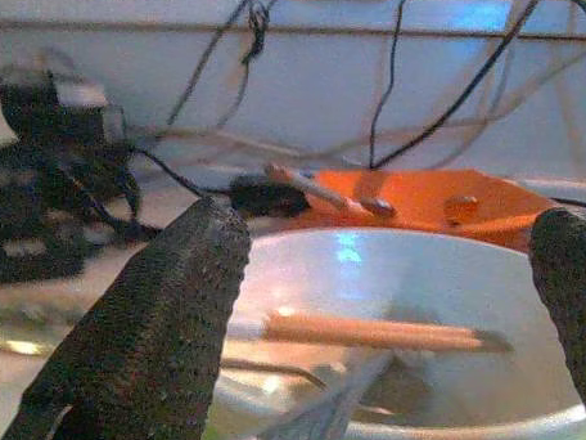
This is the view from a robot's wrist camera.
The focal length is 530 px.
Is point column 307, row 10 farther from the camera than point column 492, row 54, or is it the other way around?
Answer:
point column 307, row 10
What is the distance between the camera and point column 508, row 57 in metres?
Answer:
0.512
Depth reading at point column 435, row 88 in metres?
Answer:
0.538
how far point column 0, row 93 from point column 351, row 35
Report lengths in metres.
Answer:
0.367
How far is point column 351, row 35 from where the picture was taken in metres?
Answer:
0.549
Work out how far point column 492, row 54 is from point column 435, row 88. Report lengths in metres.
Answer:
0.080
How far does point column 0, row 93 lie from the point of view of this shot in metres?
Answer:
0.552
